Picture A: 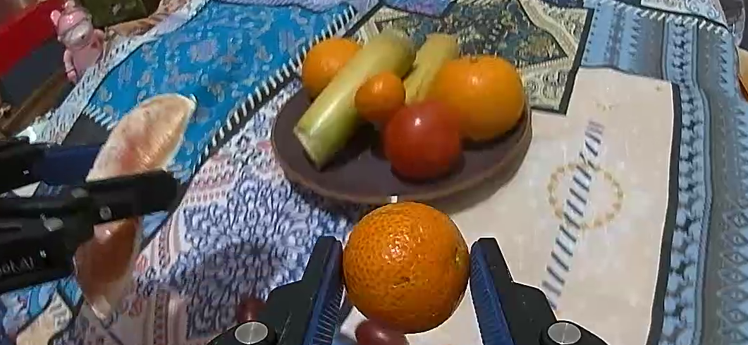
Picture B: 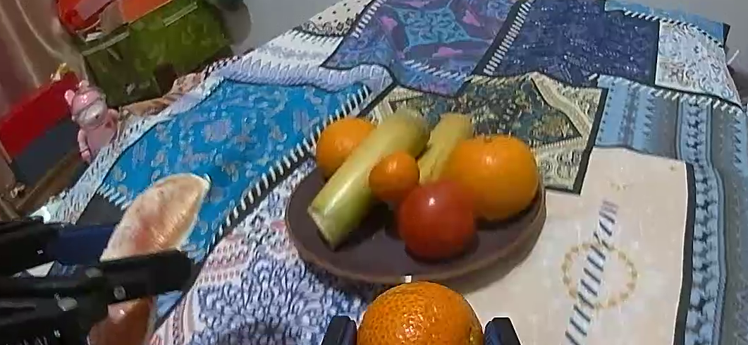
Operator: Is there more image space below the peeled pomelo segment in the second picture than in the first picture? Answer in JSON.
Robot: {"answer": "no"}
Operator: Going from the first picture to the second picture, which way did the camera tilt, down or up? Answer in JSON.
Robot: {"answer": "up"}
